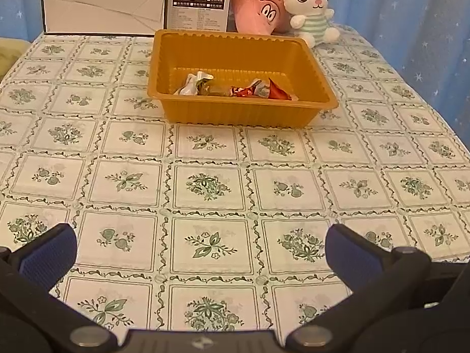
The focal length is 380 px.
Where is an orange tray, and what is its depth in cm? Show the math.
Position in the image: (160, 78)
Endpoints: (149, 75), (328, 83)
Span in pixels = √((328 - 149)² + (83 - 75)²) = 179 px
Actual span ≈ 27.5 cm
Distance from the camera = focal length × actual span / span in pixels = 380 × 27.5 / 179 = 58.4 cm
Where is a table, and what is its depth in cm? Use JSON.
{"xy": [130, 180], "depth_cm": 46.3}
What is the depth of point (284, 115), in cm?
54.9
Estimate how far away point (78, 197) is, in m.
0.43
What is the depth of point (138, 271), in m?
0.36
